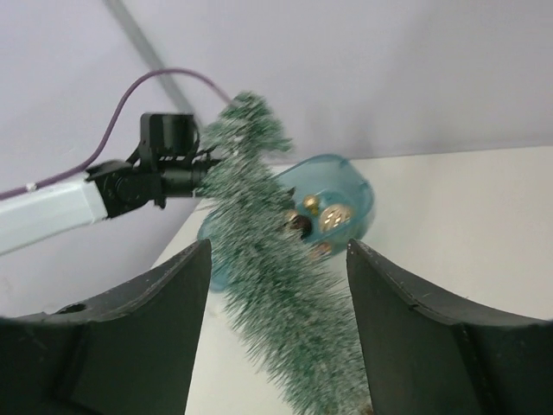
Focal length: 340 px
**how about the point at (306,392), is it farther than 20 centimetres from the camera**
Yes

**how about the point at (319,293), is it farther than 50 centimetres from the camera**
No

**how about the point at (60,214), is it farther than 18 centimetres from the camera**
Yes

